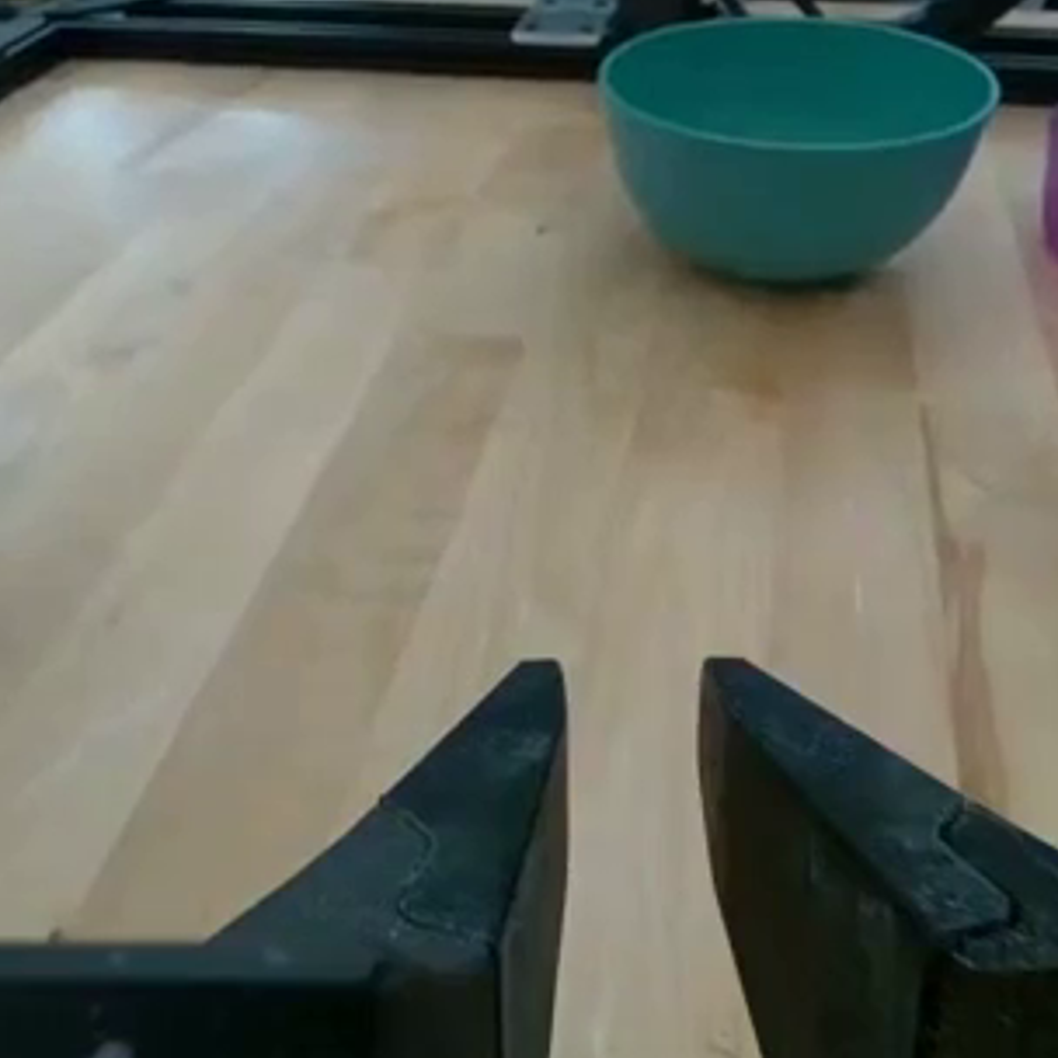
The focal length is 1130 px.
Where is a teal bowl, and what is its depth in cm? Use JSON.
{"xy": [743, 147], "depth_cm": 37.0}
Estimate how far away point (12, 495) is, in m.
0.349
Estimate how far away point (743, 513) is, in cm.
33.6
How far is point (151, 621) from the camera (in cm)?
30.5
